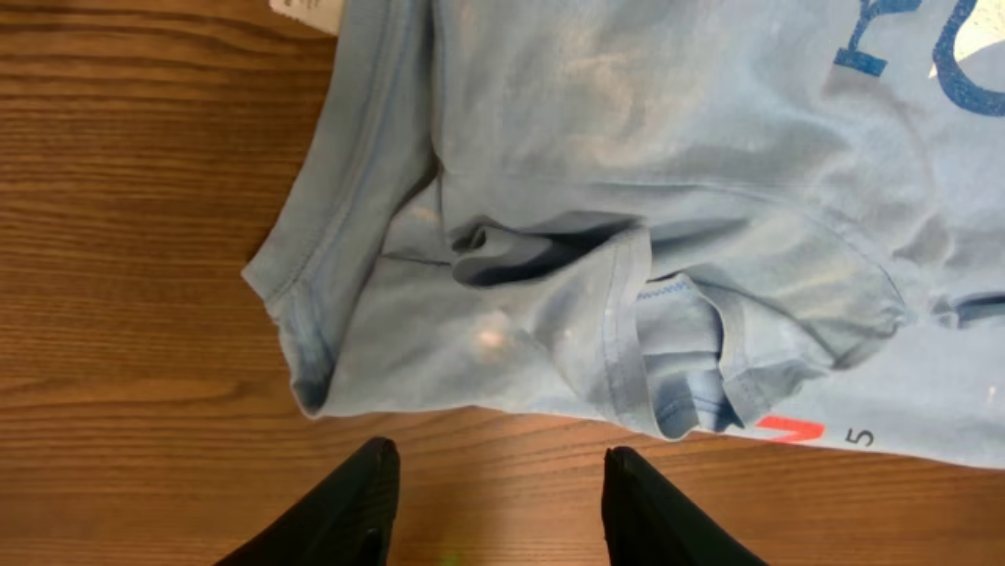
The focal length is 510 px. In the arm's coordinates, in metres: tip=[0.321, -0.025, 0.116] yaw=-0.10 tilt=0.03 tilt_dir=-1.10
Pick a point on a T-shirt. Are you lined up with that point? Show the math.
T-shirt: at (639, 222)
Spot straight below the gripper: (498, 223)
Offset right in the image ≈ 0.058 m
Offset up in the image ≈ 0.000 m
Image right, in the arm's axes = (cos(yaw), sin(yaw)) = (cos(-0.10), sin(-0.10)) = (0.995, -0.100)
Image up, in the arm's axes = (-sin(yaw), cos(yaw)) = (0.100, 0.995)
Move = offset right × image right + offset up × image up = 0.058 × (0.995, -0.100) + 0.000 × (0.100, 0.995) = (0.058, -0.006) m
New position = tip + move = (0.321, -0.025) + (0.058, -0.006) = (0.379, -0.031) m
Distance to move = √(0.058² + (-0.006)²) = 0.058 m
Lined up (within 0.02 m)? 0.058 ≥ 0.02, so no
